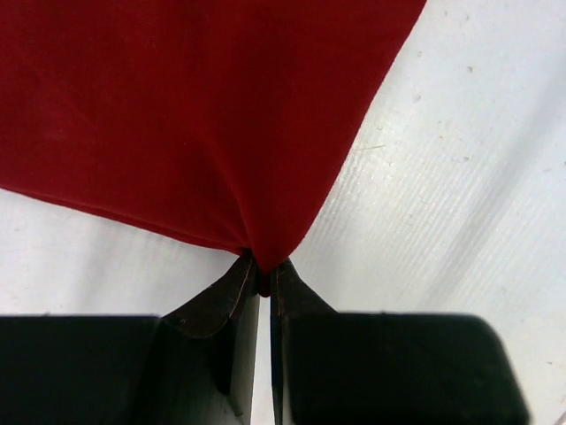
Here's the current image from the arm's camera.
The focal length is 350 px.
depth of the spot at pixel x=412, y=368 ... 0.032 m
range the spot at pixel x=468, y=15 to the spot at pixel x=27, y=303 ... 0.232 m
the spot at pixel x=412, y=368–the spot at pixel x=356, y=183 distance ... 0.133 m
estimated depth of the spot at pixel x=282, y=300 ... 0.089 m
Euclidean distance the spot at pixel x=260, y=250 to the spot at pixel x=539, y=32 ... 0.151 m
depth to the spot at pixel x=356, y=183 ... 0.160 m
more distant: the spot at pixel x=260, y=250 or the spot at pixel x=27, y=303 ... the spot at pixel x=27, y=303
